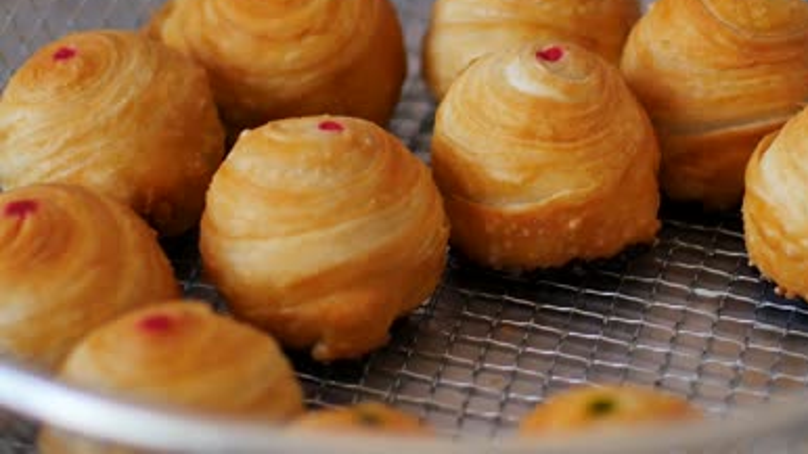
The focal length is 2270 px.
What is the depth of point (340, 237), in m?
0.428
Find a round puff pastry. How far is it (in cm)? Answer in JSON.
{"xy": [287, 36], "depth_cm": 47.5}
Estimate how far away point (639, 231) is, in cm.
46.1
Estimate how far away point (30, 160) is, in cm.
45.4
